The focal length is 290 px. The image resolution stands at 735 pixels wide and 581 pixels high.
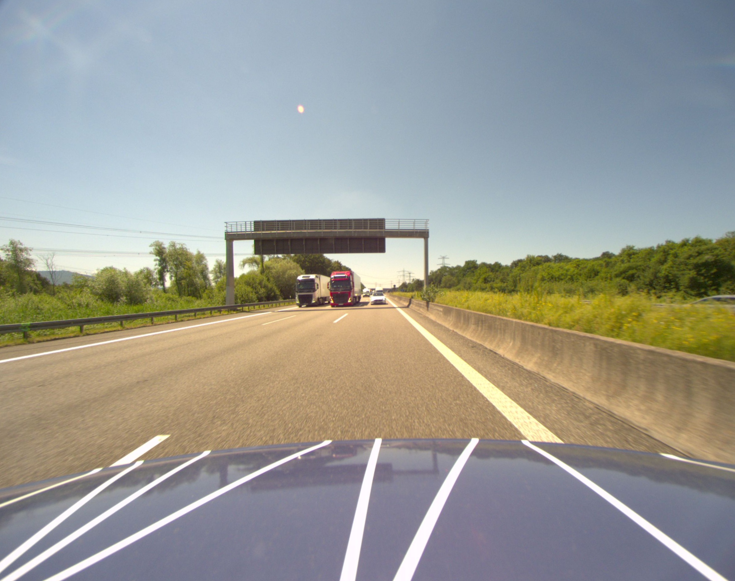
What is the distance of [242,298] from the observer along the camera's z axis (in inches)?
1521

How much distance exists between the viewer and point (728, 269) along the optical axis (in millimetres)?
47704

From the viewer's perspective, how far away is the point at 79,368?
7322 millimetres

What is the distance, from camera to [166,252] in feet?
186

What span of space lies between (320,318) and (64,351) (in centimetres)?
1116

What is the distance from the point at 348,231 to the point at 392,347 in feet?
71.0

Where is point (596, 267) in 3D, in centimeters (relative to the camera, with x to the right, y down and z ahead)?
(5930, -595, 7158)

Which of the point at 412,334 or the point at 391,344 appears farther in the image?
the point at 412,334

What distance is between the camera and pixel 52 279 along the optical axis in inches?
1712

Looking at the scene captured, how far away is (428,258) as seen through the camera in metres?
27.7

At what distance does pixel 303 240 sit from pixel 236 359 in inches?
922

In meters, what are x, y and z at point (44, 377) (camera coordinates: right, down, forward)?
(-7.18, 1.94, 6.62)

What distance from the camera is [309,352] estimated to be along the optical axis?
817 centimetres

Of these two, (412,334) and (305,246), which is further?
(305,246)

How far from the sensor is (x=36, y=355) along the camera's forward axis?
931cm

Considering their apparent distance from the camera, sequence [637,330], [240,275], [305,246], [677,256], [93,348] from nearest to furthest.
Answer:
[637,330], [93,348], [305,246], [240,275], [677,256]

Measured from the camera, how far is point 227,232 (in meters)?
28.9

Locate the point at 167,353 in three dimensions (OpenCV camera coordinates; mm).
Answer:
(-6022, 1906, 8826)

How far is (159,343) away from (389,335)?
8.57 metres

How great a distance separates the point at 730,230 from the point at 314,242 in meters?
90.6

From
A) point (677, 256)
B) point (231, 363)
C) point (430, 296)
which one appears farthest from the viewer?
point (677, 256)

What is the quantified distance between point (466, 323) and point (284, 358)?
577 centimetres

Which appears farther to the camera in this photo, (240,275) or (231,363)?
(240,275)
